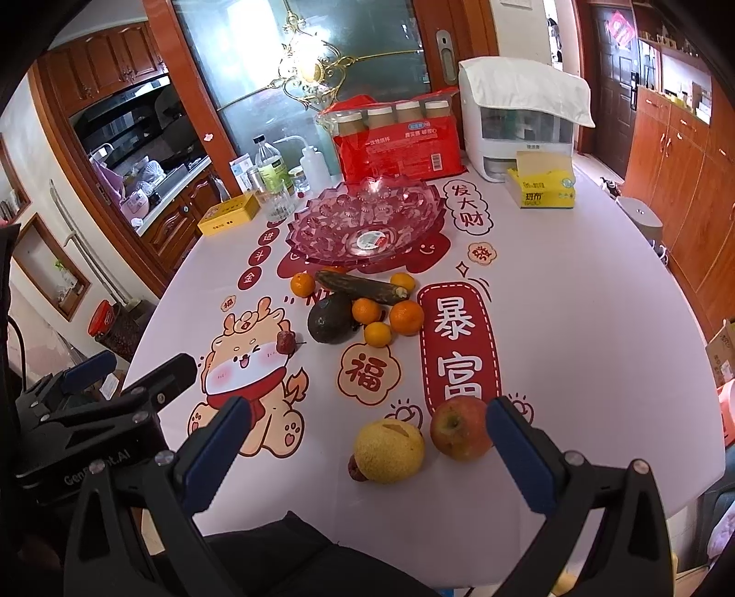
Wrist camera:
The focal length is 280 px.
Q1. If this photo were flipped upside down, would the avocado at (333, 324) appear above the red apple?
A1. No

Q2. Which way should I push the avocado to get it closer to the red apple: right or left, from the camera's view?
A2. Right

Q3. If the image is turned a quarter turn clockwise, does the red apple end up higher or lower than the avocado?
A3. Lower

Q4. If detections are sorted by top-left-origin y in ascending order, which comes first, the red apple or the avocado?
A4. The avocado

